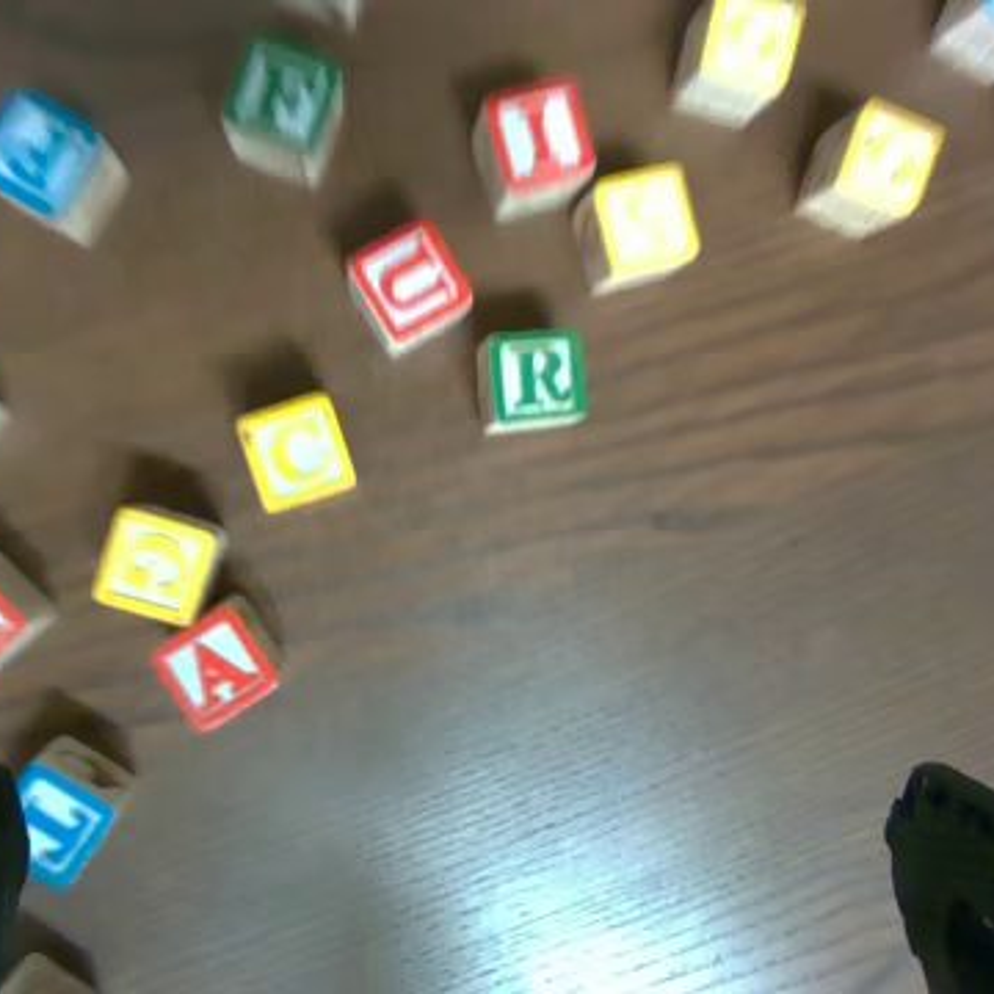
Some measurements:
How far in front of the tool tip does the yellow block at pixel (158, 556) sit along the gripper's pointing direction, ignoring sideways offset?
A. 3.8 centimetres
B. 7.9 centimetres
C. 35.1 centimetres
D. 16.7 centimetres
D
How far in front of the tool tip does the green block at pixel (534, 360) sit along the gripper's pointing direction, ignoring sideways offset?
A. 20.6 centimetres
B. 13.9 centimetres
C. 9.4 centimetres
A
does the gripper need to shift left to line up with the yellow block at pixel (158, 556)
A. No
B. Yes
B
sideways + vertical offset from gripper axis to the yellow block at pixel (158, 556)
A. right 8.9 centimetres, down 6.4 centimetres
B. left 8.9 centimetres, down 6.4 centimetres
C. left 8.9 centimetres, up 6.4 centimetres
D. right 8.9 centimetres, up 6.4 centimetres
B
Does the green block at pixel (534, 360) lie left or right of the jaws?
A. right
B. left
A
